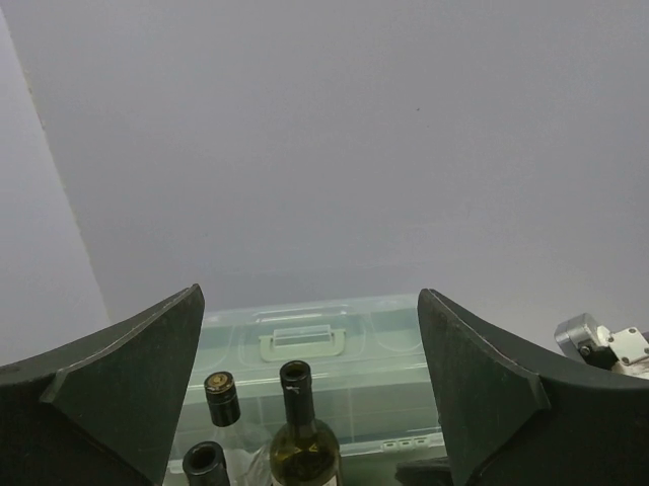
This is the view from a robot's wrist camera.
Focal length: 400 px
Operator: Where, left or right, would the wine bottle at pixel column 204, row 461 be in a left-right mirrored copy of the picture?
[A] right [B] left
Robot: [A] right
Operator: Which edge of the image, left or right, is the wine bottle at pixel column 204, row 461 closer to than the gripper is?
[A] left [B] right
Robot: [A] left
